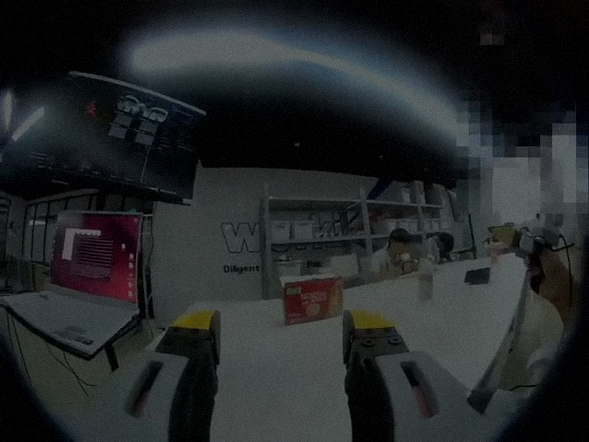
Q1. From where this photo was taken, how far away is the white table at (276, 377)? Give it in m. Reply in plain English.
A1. The distance between the lens and the white table at (276, 377) is 0.30 m.

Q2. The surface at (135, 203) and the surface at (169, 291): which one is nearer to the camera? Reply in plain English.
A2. Between the surface at (135, 203) and the surface at (169, 291), the lens is nearest to the surface at (169, 291).

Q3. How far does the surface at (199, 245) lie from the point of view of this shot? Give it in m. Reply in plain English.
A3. From the lens, the surface at (199, 245) is about 2.63 m away.

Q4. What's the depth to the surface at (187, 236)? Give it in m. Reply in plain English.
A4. Relative to the camera, the surface at (187, 236) sits at a depth of 2.47 m.

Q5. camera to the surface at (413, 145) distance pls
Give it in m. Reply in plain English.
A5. Looking through the camera, the surface at (413, 145) is about 2.69 m away.

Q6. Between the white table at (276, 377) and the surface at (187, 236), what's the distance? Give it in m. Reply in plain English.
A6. Straight-line distance, the white table at (276, 377) to the surface at (187, 236): 2.58 m.

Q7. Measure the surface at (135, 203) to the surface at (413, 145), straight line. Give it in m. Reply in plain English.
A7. Between the surface at (135, 203) and the surface at (413, 145), the distance is 5.18 m.

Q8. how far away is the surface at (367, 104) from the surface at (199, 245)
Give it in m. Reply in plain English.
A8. The surface at (199, 245) and the surface at (367, 104) are 2.97 m apart.

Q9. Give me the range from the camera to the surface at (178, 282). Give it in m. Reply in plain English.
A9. Seen from the camera, the surface at (178, 282) lies at a depth of 2.31 m.

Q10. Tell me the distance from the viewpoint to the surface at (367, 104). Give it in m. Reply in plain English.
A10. In camera coordinates, the surface at (367, 104) has a depth of 1.93 m.

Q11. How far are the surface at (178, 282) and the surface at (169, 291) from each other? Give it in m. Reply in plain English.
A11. The 3D distance between the surface at (178, 282) and the surface at (169, 291) comes to 0.20 m.

